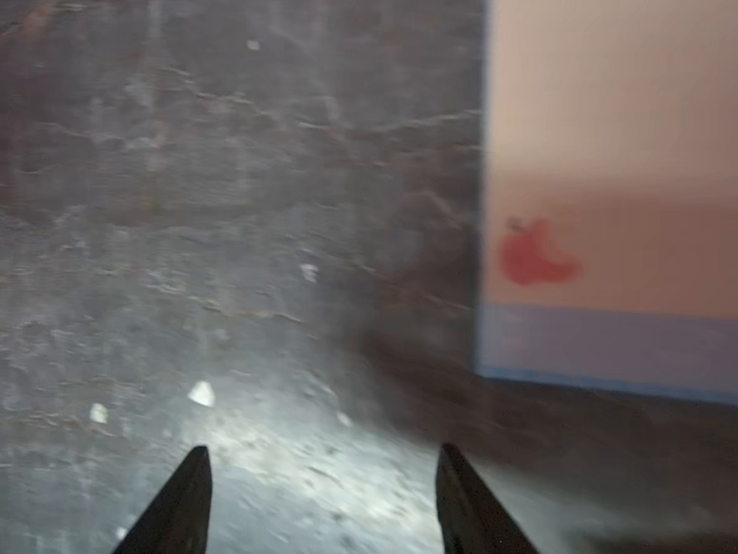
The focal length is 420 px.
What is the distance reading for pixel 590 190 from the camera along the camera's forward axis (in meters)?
0.120

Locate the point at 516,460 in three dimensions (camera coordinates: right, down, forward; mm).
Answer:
(42, 50, 135)

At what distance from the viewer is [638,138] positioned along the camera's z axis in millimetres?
118

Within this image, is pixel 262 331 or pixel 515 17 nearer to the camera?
pixel 515 17

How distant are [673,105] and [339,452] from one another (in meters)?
0.134

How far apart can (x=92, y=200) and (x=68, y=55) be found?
6.0cm

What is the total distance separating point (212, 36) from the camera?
144 millimetres

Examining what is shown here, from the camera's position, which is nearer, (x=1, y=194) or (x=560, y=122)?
(x=560, y=122)

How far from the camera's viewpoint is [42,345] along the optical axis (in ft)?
0.532

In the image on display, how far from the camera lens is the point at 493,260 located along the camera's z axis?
125 millimetres

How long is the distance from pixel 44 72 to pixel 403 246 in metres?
0.169

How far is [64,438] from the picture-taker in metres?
0.162

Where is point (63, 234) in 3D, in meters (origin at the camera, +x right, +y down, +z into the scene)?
(-0.129, -0.017, 0.158)

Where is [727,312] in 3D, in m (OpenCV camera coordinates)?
(0.087, 0.007, 0.117)

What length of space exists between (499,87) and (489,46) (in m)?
0.018

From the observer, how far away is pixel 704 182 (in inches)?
4.57

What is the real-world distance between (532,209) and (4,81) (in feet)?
0.728

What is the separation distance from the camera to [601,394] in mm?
131

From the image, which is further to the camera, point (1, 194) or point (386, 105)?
point (1, 194)

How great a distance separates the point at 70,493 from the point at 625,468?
0.197m

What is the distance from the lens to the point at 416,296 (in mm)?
137
